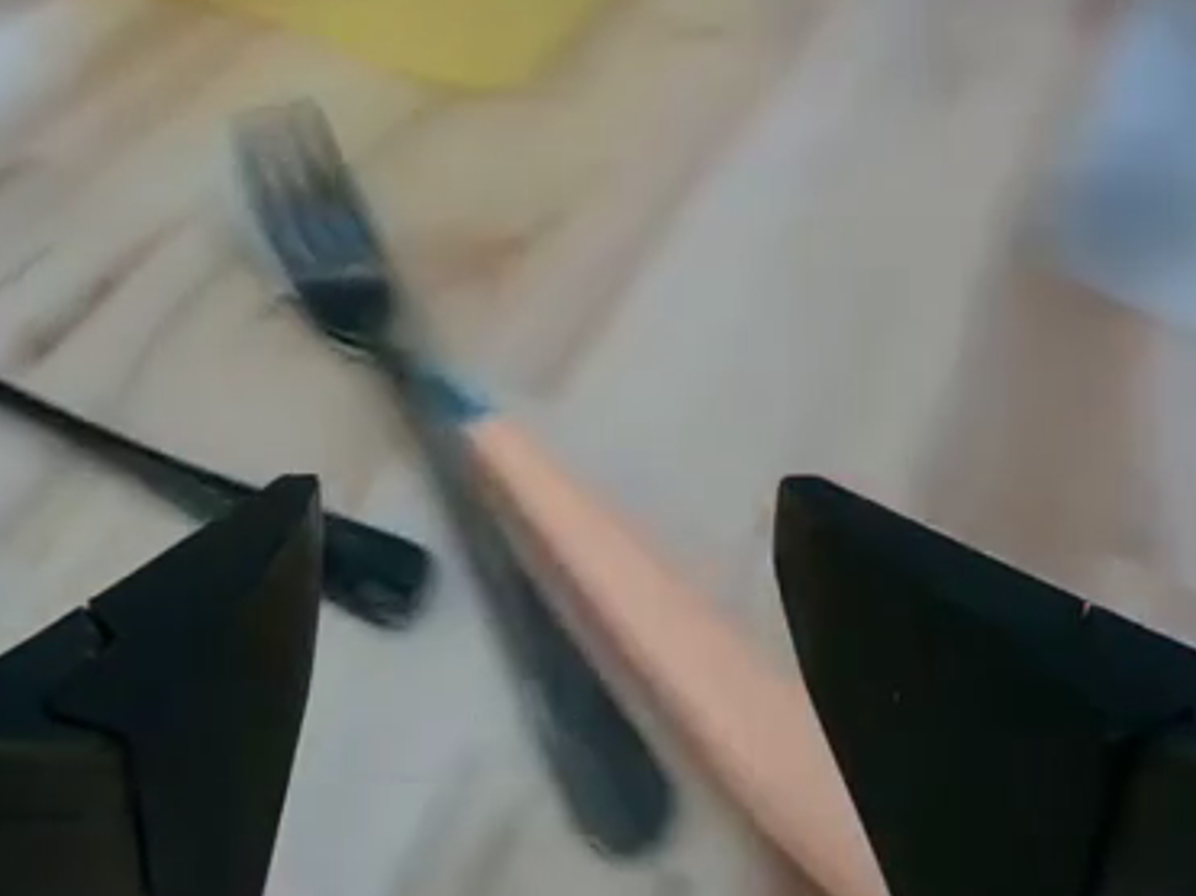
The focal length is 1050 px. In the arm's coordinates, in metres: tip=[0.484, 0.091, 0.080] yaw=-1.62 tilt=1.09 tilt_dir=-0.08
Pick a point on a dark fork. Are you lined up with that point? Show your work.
Dark fork: pixel (523, 639)
Where the gripper would land, going straight down: (487, 797)
Offset right in the image ≈ 0.007 m
Offset up in the image ≈ 0.027 m
Image right, in the arm's axes = (cos(yaw), sin(yaw)) = (cos(-1.62), sin(-1.62)) = (-0.049, -0.999)
Image up, in the arm's axes = (-sin(yaw), cos(yaw)) = (0.999, -0.049)
Move = offset right * image right + offset up * image up = 0.007 * (-0.049, -0.999) + 0.027 * (0.999, -0.049) = (0.027, -0.008) m
Target = tip + move = (0.484, 0.091) + (0.027, -0.008) = (0.511, 0.083) m
Length of the move = sqrt(0.027^2 + (-0.008)^2) = 0.028 m
Lined up (within 0.02 m)? 0.028 >= 0.02, so no
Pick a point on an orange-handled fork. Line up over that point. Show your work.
Orange-handled fork: pixel (656, 639)
Where the gripper would land, going straight down: (487, 797)
Offset right in the image ≈ 0.029 m
Offset up in the image ≈ 0.024 m
Image right, in the arm's axes = (cos(yaw), sin(yaw)) = (cos(-1.62), sin(-1.62)) = (-0.049, -0.999)
Image up, in the arm's axes = (-sin(yaw), cos(yaw)) = (0.999, -0.049)
Move = offset right * image right + offset up * image up = 0.029 * (-0.049, -0.999) + 0.024 * (0.999, -0.049) = (0.023, -0.030) m
Target = tip + move = (0.484, 0.091) + (0.023, -0.030) = (0.507, 0.061) m
Length of the move = sqrt(0.023^2 + (-0.030)^2) = 0.038 m
Already lined up (within 0.02 m)? 0.038 >= 0.02, so no
